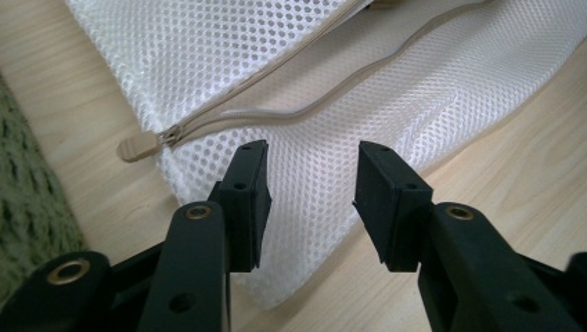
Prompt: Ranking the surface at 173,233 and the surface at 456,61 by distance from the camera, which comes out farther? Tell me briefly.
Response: I think the surface at 456,61.

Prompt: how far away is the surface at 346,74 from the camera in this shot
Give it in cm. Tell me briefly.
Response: Estimated at 17.9 centimetres.

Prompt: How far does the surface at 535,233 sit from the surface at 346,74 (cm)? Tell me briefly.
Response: Best guess: 13.3 centimetres.

